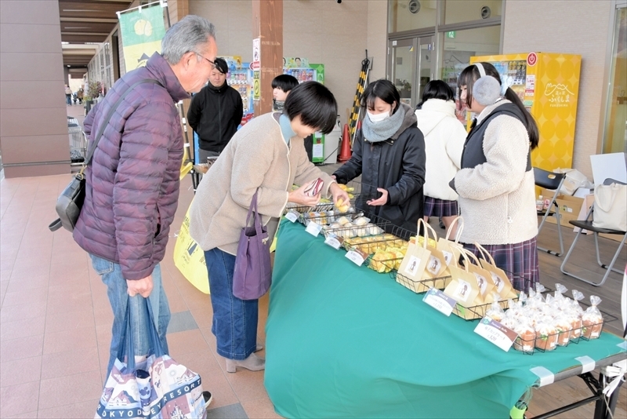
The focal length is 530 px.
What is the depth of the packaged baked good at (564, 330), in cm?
157.7
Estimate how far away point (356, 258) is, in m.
2.19
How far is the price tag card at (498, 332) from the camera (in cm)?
155.0
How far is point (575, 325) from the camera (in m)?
1.60
